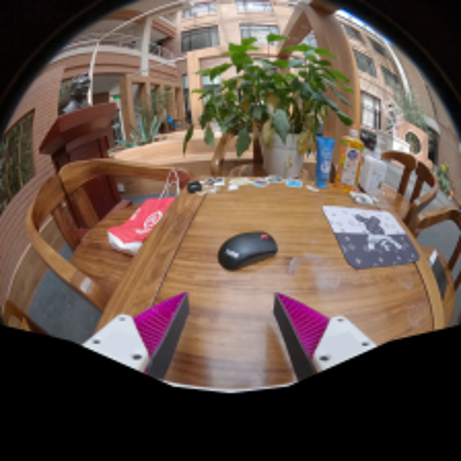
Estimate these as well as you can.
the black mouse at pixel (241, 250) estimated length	9.3 centimetres
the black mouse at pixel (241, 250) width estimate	4.6 centimetres
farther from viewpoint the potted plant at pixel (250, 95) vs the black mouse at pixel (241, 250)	The potted plant
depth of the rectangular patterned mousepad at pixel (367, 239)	30.1 centimetres
